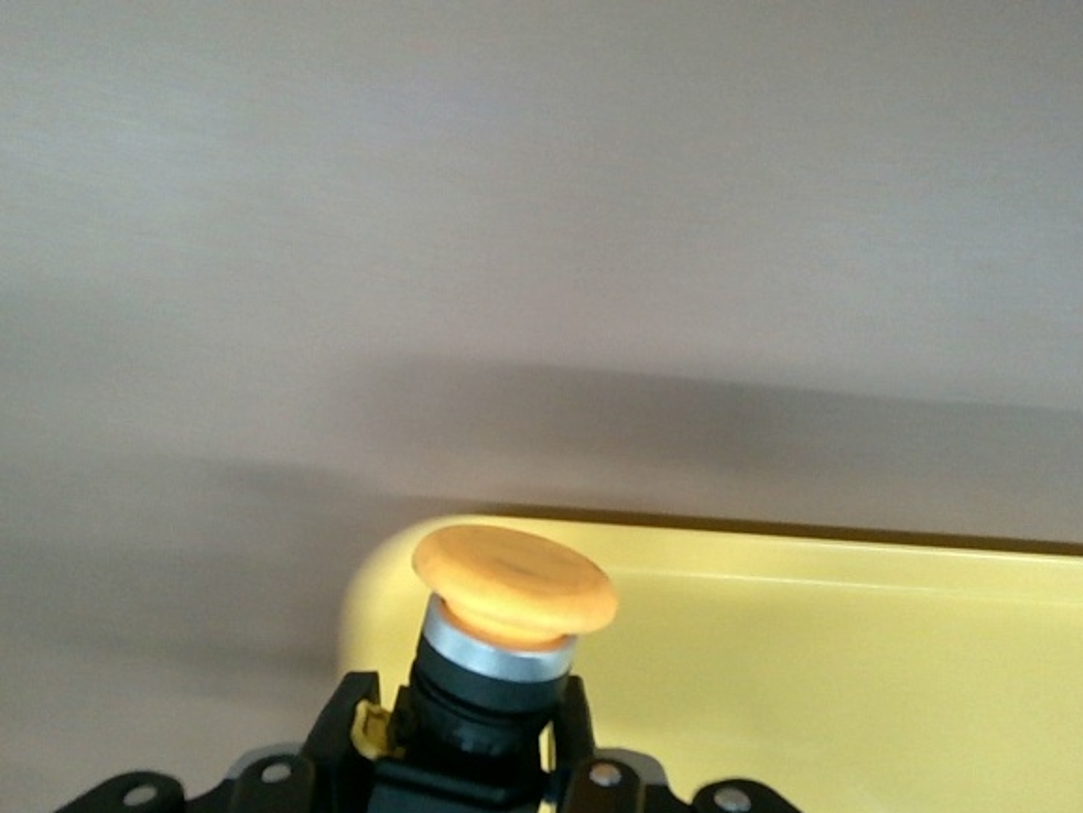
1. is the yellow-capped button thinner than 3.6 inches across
yes
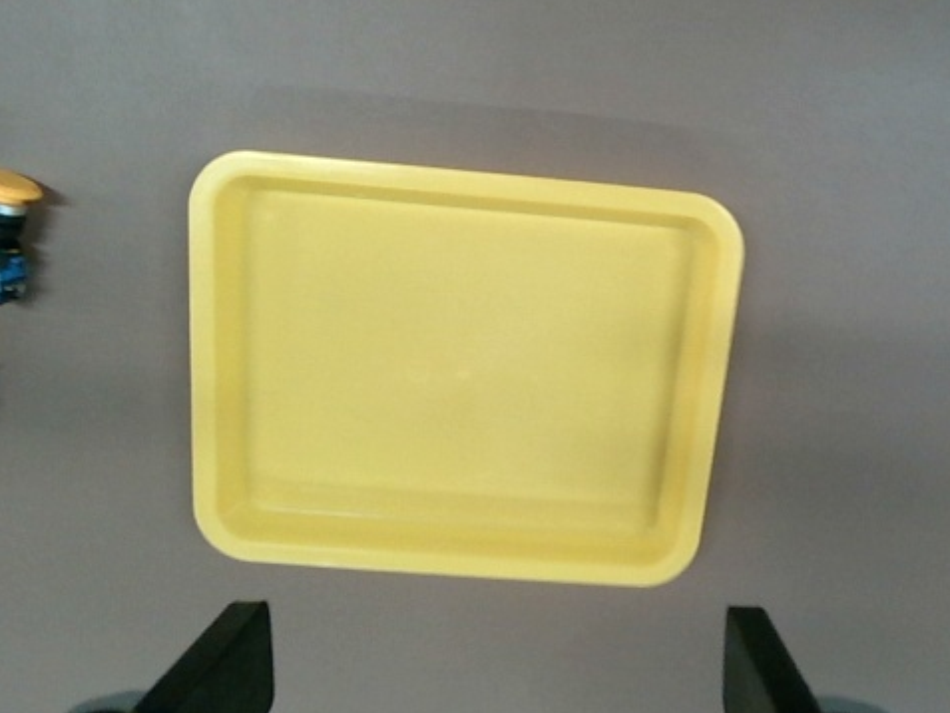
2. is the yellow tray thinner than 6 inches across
no
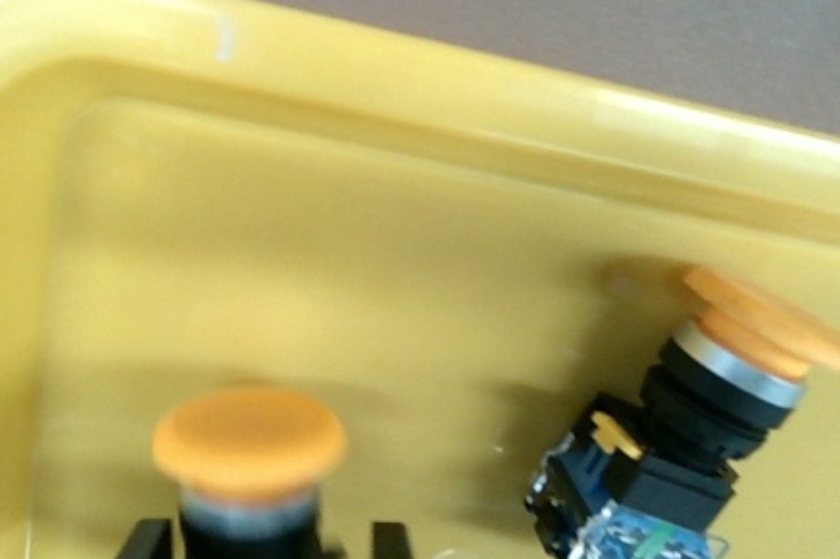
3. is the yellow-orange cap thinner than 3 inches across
yes
